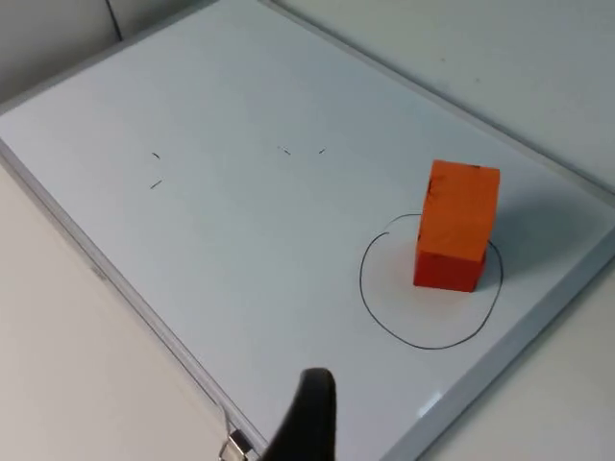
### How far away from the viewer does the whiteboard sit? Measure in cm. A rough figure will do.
60 cm

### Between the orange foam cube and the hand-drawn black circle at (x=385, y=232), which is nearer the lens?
the orange foam cube

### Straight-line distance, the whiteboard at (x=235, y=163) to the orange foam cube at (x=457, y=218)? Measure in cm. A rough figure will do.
26 cm

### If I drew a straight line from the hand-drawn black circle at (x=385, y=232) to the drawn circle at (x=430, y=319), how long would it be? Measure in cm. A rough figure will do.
9 cm

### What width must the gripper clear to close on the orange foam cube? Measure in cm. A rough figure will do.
5 cm

